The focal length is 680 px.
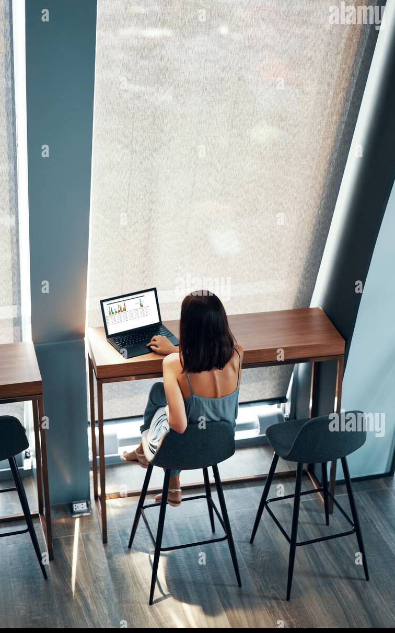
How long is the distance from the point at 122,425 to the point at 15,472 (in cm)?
100

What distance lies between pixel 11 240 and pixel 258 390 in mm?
1802

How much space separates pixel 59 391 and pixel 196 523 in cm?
103

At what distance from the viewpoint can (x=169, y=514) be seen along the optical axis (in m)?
3.78

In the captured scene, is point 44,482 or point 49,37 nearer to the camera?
point 49,37

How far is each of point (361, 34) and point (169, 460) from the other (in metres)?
2.17

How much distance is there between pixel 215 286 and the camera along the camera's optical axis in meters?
3.80

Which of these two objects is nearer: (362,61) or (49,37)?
(49,37)

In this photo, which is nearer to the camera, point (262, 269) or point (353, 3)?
point (353, 3)

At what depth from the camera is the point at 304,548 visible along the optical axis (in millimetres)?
3580

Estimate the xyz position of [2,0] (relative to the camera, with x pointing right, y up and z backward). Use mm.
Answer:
(-777, 1262, -2732)

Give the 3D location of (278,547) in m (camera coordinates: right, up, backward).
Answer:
(0.42, -1.20, -3.56)

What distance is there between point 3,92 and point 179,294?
1.38m

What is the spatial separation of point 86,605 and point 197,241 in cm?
187

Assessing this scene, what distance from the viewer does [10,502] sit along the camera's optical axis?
3816 mm

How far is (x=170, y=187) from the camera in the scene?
341cm

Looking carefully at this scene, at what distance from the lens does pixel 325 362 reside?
385 centimetres

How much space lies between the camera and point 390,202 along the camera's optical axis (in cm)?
331

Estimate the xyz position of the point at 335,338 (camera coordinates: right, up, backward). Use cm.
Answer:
(73, -12, -361)

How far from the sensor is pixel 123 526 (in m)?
3.67

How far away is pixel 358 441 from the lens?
310 cm
